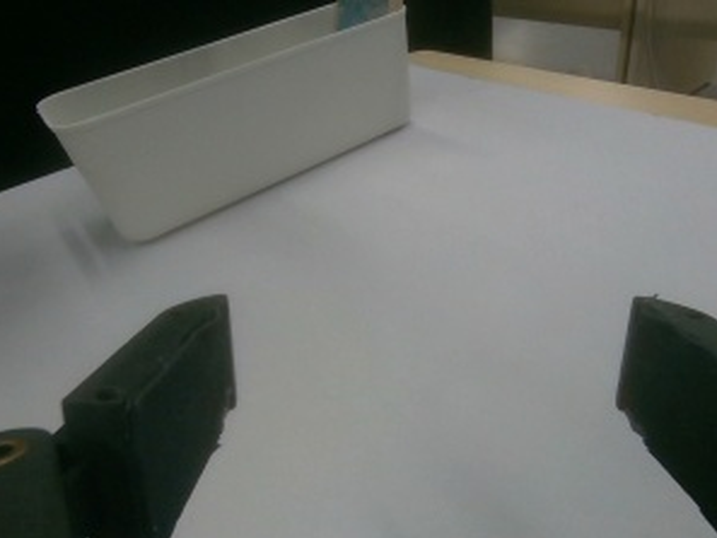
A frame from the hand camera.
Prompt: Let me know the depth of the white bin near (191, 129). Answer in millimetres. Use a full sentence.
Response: The distance between the lens and the white bin near (191, 129) is 355 millimetres.

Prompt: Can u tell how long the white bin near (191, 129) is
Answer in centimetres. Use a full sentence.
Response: The span of the white bin near (191, 129) along its longest direction is 25.5 centimetres.

